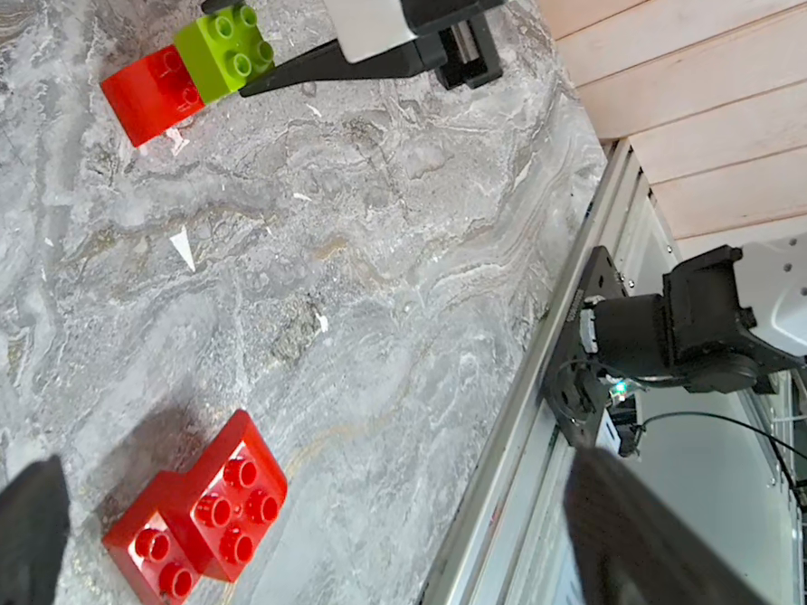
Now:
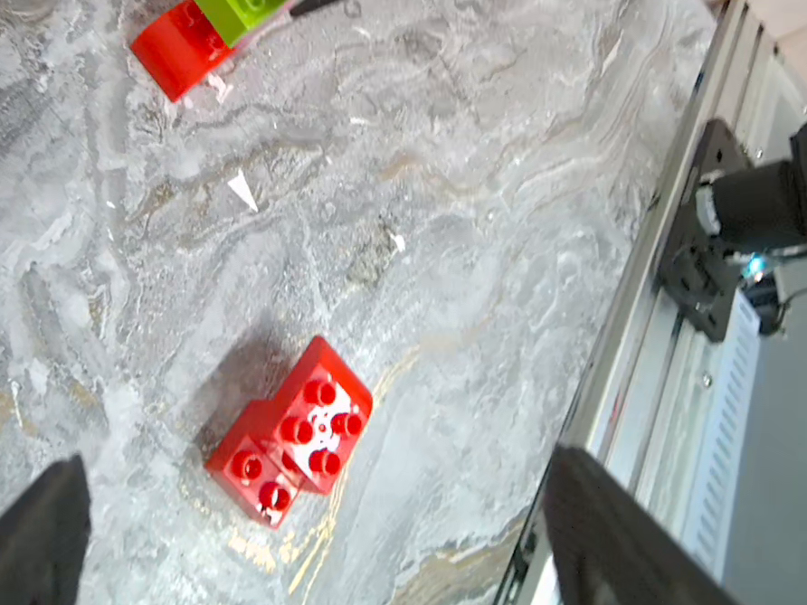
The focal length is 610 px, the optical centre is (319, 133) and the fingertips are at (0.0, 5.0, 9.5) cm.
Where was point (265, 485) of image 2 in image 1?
[168, 566]
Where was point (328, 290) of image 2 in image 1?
[251, 363]
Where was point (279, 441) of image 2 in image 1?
[193, 520]
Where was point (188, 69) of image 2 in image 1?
[155, 117]
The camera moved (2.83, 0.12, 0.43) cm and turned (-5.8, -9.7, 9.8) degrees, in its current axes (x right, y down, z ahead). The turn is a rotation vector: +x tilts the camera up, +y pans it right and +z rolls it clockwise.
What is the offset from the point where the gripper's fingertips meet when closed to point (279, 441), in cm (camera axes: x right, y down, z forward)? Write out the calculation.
Match in image 1: (193, 520)
Lens distortion: small
With the camera's turn undone = (193, 520) rotated by (5.8, 9.7, -9.8) degrees = (359, 441)
Parallax in x = 359 - 279 = 80 px
Pixels from centre = 359 - 319 = 40 px
Depth = (focal length * move right - pixels from centre * move ahead) / parallax = (610 * 2.83 - 40 * 0.43) / 80 = (1726.3 - 17.2) / 80 = 1709.1 / 80 = 21.4 cm
Right of the camera ~ -1.4 cm
Down from the camera ~ 10.1 cm
From the fingertips = (right, down, depth) - fingertips = (-1.4, 10.1, 21.4) - (0.0, 5.0, 9.5) = (-1.4, 5.1, 11.9) cm
Between the fingers? no
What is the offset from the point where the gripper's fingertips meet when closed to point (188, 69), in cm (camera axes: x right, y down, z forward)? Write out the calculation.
Match in image 1: (155, 117)
Lens distortion: small
With the camera's turn undone = (155, 117) rotated by (5.8, 9.7, -9.8) degrees = (255, 75)
Parallax in x = 255 - 188 = 67 px
Pixels from centre = 255 - 319 = -64 px
Depth = (focal length * move right - pixels from centre * move ahead) / parallax = (610 * 2.83 - (-64) * 0.43) / 67 = (1726.3 - (-27.52)) / 67 = 1753.82 / 67 = 26.2 cm
Right of the camera ~ -5.6 cm
Down from the camera ~ -2.6 cm
From the fingertips = (right, down, depth) - fingertips = (-5.6, -2.6, 26.2) - (0.0, 5.0, 9.5) = (-5.6, -7.6, 16.7) cm
Between the fingers? no
